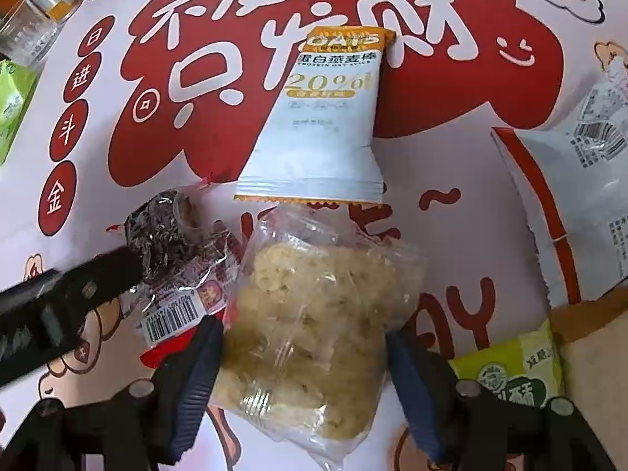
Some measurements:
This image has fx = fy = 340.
Does a tool sliding straight from the dark snack packet @ (169, 239) to the pale cracker packet @ (308, 323) move toward the image's left edge?
A) no
B) yes
-> A)
Once the image is turned upside down by a half-turn rotation, is the dark snack packet @ (169, 239) on the left or right of the white-and-orange oat bar @ (325, 117)?
A) right
B) left
-> A)
Suppose the pale cracker packet @ (308, 323) leans over sideways onto the small yellow-green packet @ (514, 373). Which side of the pale cracker packet @ (308, 323) should be propped, left or right, camera's view?
A) left
B) right
-> B)
To increase the gap between the white-and-orange oat bar @ (325, 117) and the small yellow-green packet @ (514, 373) by moving only the white-and-orange oat bar @ (325, 117), do I sweep it left or right in the image?
A) left
B) right
-> A)
After turning the picture upside down, would the pale cracker packet @ (308, 323) end up nearer the top edge than the dark snack packet @ (169, 239)?
A) yes
B) no
-> A)
